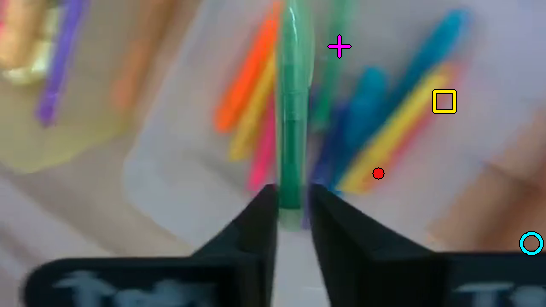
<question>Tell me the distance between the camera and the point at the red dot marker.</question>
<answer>approx. 6.5 inches</answer>
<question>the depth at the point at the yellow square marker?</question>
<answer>approx. 6.4 inches</answer>
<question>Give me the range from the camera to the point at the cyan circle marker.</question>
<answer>approx. 6.0 inches</answer>
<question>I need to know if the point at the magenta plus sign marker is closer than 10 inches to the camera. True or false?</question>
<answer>true</answer>
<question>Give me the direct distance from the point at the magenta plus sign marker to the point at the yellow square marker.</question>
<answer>approx. 2.8 inches</answer>
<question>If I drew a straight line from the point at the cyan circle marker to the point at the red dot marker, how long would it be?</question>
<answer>approx. 3.5 inches</answer>
